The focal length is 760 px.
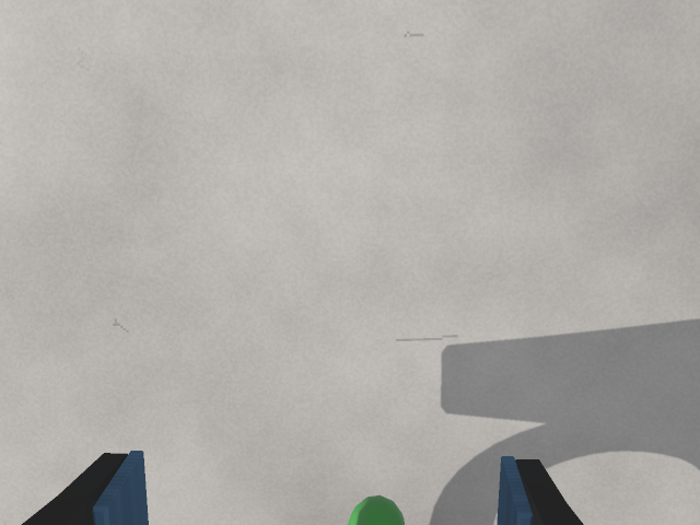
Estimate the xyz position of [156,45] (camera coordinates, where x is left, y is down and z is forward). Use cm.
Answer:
(4.1, -4.6, 16.2)

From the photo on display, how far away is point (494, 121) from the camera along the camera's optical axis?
0.528 ft

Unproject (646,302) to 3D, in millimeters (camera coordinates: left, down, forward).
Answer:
(-68, 9, 169)

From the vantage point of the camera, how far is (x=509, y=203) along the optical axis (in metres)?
0.165

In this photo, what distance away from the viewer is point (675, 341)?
0.562ft

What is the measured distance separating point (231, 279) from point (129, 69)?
5.0 cm

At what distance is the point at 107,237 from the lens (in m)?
0.174

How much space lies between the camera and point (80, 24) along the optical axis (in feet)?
0.531

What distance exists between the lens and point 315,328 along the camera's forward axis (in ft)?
0.579

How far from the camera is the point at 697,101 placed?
15.7 centimetres

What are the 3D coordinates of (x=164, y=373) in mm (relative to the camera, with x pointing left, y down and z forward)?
(44, 26, 182)

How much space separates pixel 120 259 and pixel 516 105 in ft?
0.311

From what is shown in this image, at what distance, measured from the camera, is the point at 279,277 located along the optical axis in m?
0.174

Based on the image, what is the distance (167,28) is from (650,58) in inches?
3.98

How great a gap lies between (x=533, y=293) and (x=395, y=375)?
0.038 m

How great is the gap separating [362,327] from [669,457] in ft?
0.266

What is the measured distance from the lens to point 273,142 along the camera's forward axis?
0.543 ft
